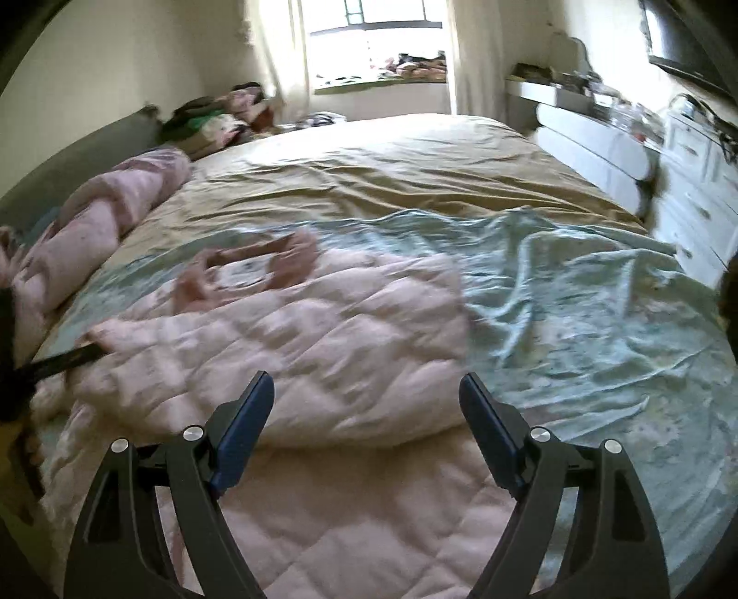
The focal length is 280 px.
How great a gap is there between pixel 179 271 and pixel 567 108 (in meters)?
2.186

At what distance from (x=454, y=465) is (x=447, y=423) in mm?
32

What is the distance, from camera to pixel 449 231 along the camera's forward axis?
1.344 feet

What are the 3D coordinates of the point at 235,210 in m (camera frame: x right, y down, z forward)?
(-0.333, -0.233, 0.635)

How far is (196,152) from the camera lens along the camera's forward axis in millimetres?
1475

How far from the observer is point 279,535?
14.3cm

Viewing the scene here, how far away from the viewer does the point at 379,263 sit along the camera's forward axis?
1.134ft

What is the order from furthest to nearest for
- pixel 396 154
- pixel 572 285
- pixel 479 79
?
pixel 479 79 > pixel 396 154 > pixel 572 285

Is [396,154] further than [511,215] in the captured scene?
Yes

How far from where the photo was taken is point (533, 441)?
0.066 m

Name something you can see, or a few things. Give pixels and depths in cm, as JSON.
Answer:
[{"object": "tan bedspread", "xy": [392, 166], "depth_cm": 65.4}]

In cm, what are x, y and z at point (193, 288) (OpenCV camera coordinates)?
(-25.4, -2.1, 35.8)

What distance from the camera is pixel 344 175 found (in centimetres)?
65.1

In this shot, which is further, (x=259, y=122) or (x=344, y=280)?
(x=259, y=122)

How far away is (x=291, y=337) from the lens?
0.232m

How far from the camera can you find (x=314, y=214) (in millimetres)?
530

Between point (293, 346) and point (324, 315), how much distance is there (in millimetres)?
44

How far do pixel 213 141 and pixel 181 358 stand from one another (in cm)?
190.1
